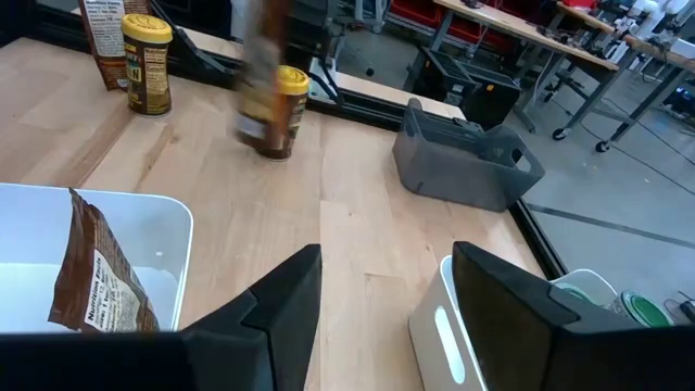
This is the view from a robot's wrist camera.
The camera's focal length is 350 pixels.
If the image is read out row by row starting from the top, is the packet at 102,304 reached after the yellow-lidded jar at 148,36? yes
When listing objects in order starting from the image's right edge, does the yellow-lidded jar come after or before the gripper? after
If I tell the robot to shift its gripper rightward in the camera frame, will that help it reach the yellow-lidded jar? no
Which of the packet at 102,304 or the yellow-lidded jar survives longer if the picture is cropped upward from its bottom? the yellow-lidded jar
